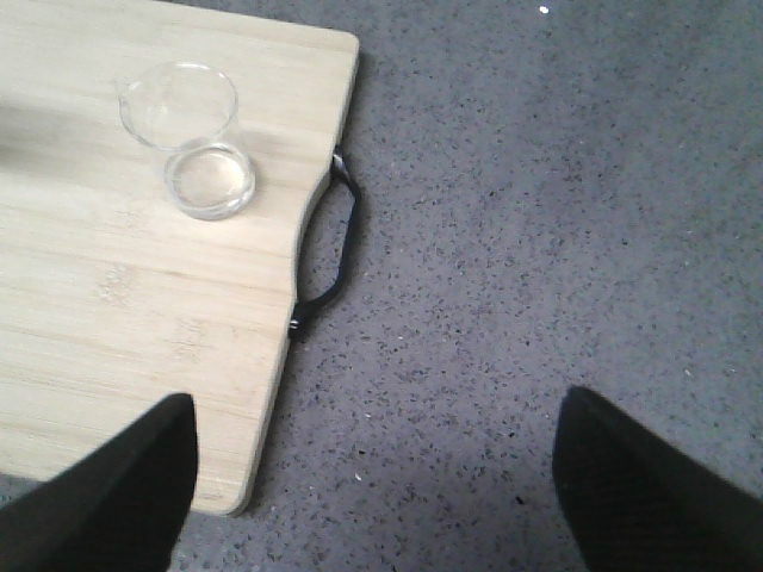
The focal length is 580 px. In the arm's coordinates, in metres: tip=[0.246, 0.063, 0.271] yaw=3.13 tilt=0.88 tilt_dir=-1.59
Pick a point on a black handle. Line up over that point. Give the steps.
Black handle: pixel (305, 309)
Going straight down, the gripper lands at: (391, 526)
Offset right in the picture ~ -0.038 m
Offset up in the picture ~ 0.096 m
Picture right, in the arm's axes = (cos(yaw), sin(yaw)) = (cos(3.13), sin(3.13)) = (-1.000, 0.012)
Picture up, in the arm's axes = (-sin(yaw), cos(yaw)) = (-0.012, -1.000)
Move = offset right * picture right + offset up * picture up = -0.038 * (-1.000, 0.012) + 0.096 * (-0.012, -1.000) = (0.037, -0.096) m
New position = tip + move = (0.246, 0.063) + (0.037, -0.096) = (0.283, -0.033) m
Length of the move = sqrt(0.037**2 + (-0.096)**2) = 0.103 m
Lined up before the move (within 0.02 m)? 0.103 >= 0.02, so no
